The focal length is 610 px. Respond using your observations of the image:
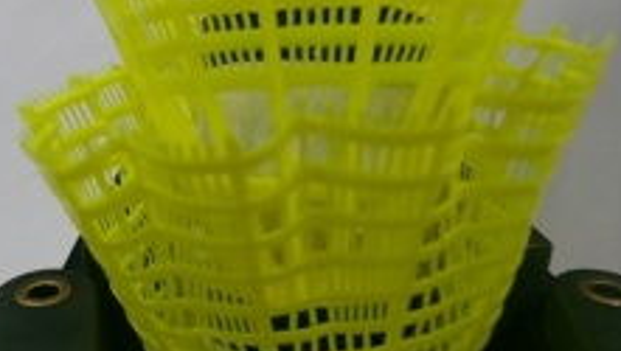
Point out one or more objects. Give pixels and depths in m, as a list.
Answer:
- outer skirt (313, 304): 0.063 m

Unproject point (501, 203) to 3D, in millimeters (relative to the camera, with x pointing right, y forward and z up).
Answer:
(20, 65, -3)

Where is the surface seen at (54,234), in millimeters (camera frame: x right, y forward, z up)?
(-83, 190, -19)

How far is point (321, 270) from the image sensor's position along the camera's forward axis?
2.45 inches

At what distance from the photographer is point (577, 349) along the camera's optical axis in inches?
2.86

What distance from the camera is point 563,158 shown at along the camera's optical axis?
0.657 feet

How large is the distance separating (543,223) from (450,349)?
0.12m

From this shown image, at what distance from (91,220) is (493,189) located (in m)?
0.04

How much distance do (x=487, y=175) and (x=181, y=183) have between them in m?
0.03

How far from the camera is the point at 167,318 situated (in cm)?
6.8

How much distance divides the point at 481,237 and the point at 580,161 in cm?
14.8

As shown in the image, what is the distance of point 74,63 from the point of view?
0.27 m

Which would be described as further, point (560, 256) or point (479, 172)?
point (560, 256)

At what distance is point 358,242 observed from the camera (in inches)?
2.40

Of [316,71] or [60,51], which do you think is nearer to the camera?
[316,71]

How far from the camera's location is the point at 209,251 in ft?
0.20

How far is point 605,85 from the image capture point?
0.23 metres

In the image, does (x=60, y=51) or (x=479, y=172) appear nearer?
(x=479, y=172)
